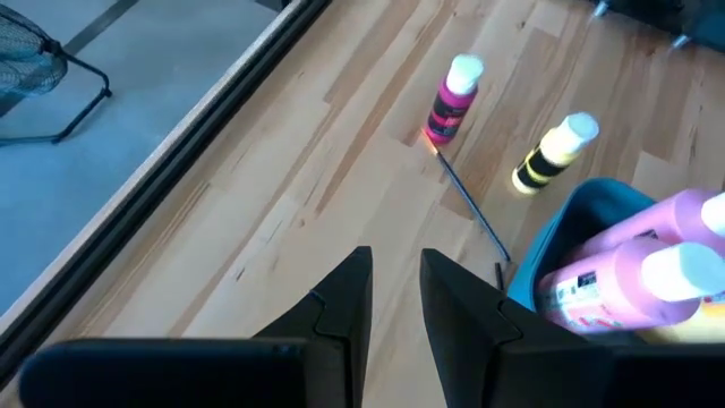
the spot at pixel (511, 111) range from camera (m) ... 0.415
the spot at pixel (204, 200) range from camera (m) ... 0.356
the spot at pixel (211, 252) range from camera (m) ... 0.337
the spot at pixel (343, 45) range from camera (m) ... 0.439
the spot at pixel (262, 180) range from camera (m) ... 0.366
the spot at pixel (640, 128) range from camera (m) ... 0.416
